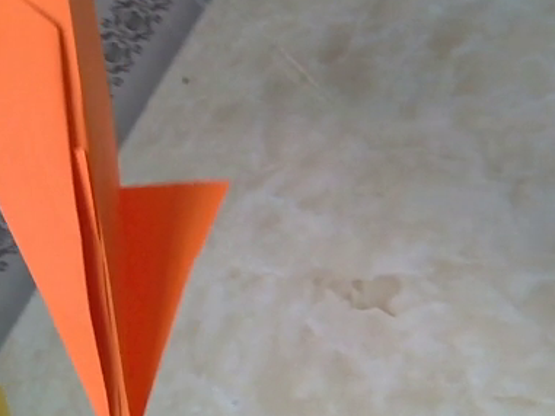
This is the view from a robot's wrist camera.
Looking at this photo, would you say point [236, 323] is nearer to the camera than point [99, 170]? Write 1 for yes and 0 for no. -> 0
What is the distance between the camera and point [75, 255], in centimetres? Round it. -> 16
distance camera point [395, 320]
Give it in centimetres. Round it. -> 35
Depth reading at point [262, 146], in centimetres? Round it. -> 54
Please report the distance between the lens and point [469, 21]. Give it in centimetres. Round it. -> 44
